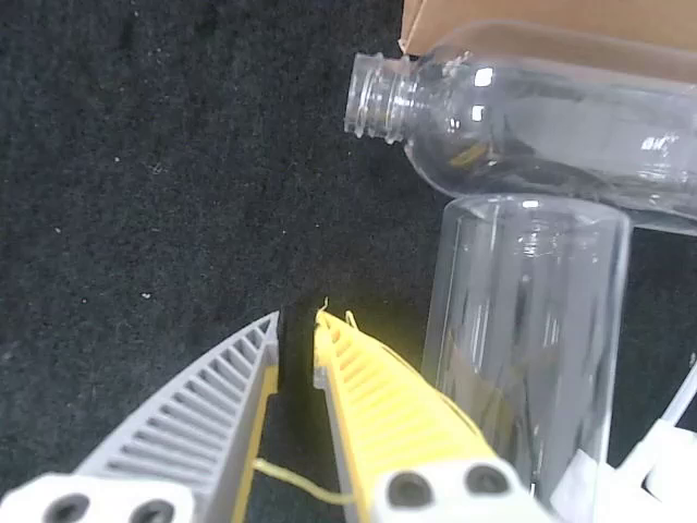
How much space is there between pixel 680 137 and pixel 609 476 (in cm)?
8.7

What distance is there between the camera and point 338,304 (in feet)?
0.455

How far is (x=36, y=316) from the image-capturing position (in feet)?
0.445

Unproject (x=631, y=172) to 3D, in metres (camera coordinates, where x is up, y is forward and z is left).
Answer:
(0.018, 0.109, -0.064)

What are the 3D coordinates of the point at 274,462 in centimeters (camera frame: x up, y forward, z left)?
(-5.7, 13.6, 1.7)

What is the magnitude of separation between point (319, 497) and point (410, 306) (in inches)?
2.26

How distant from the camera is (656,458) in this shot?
0.132 meters

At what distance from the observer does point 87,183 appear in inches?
5.45

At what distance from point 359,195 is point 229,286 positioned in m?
0.045

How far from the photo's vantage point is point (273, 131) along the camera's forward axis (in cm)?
14.1

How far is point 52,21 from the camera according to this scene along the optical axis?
0.459 ft

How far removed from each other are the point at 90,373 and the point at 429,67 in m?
0.118

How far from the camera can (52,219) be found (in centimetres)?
13.8

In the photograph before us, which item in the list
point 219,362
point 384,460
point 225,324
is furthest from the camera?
point 225,324

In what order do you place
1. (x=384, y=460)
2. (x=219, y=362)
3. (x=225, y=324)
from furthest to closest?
(x=225, y=324) → (x=219, y=362) → (x=384, y=460)

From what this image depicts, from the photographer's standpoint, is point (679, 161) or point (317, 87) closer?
point (679, 161)

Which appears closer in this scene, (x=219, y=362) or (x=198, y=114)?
(x=219, y=362)

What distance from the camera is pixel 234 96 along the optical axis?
142 millimetres

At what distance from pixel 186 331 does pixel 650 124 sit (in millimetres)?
124

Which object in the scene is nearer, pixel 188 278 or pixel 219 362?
pixel 219 362

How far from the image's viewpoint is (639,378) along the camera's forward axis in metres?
0.139

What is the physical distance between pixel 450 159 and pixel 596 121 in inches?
1.26

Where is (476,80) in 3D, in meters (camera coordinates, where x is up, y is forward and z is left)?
(0.038, 0.109, -0.031)
